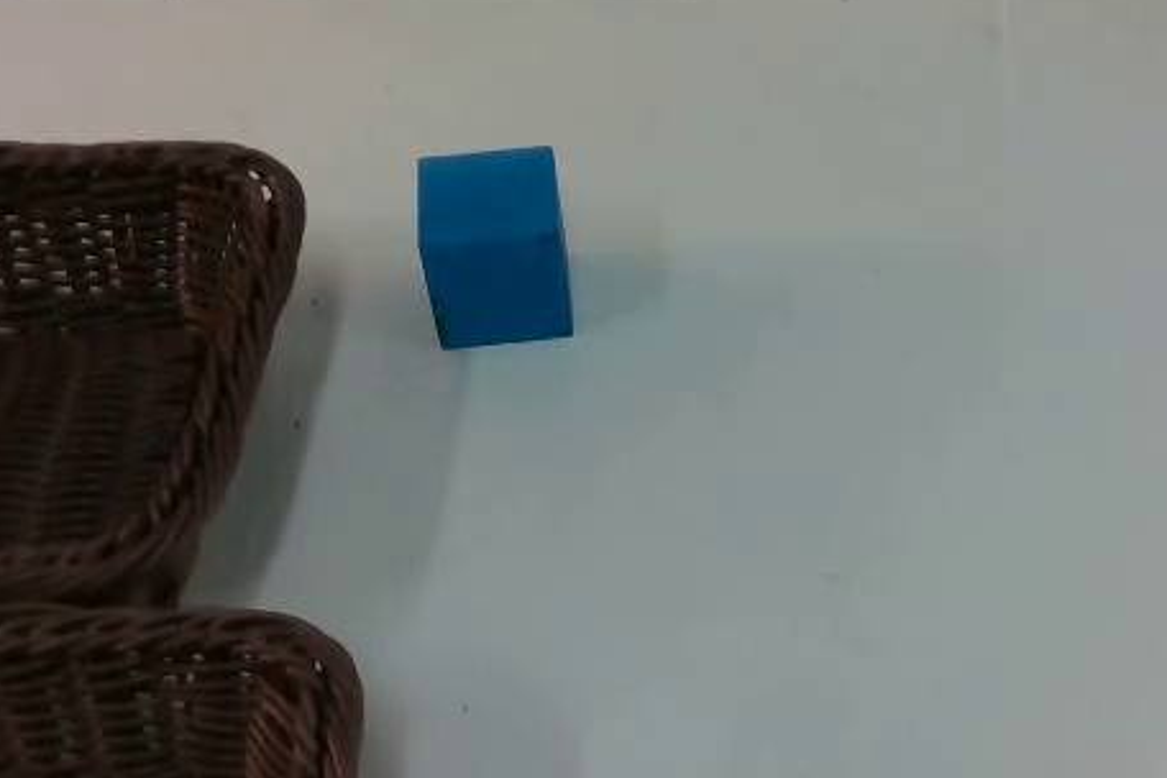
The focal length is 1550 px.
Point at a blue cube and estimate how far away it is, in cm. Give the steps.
Pixel: (492, 213)
Opposite edges: (482, 151), (501, 340)
Span in the image = sqrt((501 - 482)^2 + (340 - 151)^2) = 190 px
Actual span ≈ 6.7 cm
Distance = focal length * actual span / span in the image = 1550 * 6.7 / 190 = 54.7 cm
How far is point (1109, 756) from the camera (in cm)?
44.8
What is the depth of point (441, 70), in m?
0.69
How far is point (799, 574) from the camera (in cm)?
49.7
